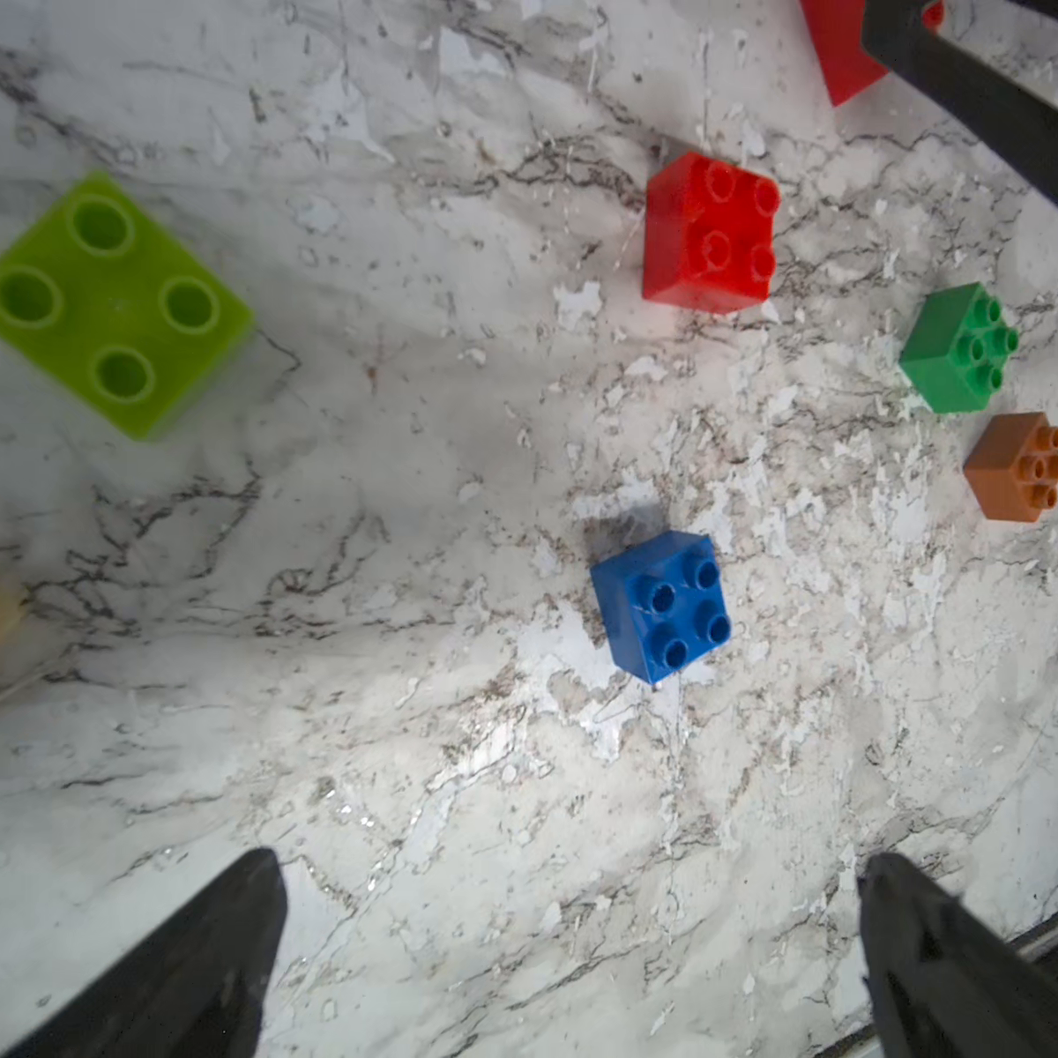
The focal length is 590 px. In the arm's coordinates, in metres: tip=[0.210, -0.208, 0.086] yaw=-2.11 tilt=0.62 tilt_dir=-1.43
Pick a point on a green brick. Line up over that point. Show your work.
Green brick: pixel (104, 302)
Spot straight below the gripper: (432, 714)
Error right in the image: about -0.063 m
Error up in the image: about 0.089 m
Image right, in the arm's axes = (cos(yaw), sin(yaw)) = (cos(-2.11), sin(-2.11)) = (-0.513, -0.858)
Image up, in the arm's axes = (-sin(yaw), cos(yaw)) = (0.858, -0.513)
Move = error right * image right + error up * image up = -0.063 * (-0.513, -0.858) + 0.089 * (0.858, -0.513) = (0.109, 0.008) m
Goal = tip + move = (0.210, -0.208) + (0.109, 0.008) = (0.319, -0.200) m
Distance to move = sqrt(0.109^2 + 0.008^2) = 0.109 m
Lined up already (within 0.02 m)? 0.109 >= 0.02, so no
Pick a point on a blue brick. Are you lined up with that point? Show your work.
Blue brick: pixel (657, 585)
Spot straight below the gripper: (432, 714)
Error right in the image: about 0.055 m
Error up in the image: about 0.031 m
Image right, in the arm's axes = (cos(yaw), sin(yaw)) = (cos(-2.11), sin(-2.11)) = (-0.513, -0.858)
Image up, in the arm's axes = (-sin(yaw), cos(yaw)) = (0.858, -0.513)
Move = error right * image right + error up * image up = 0.055 * (-0.513, -0.858) + 0.031 * (0.858, -0.513) = (-0.002, -0.063) m
Goal = tip + move = (0.210, -0.208) + (-0.002, -0.063) = (0.208, -0.271) m
Distance to move = sqrt((-0.002)^2 + (-0.063)^2) = 0.063 m
Lined up (within 0.02 m)? 0.063 >= 0.02, so no
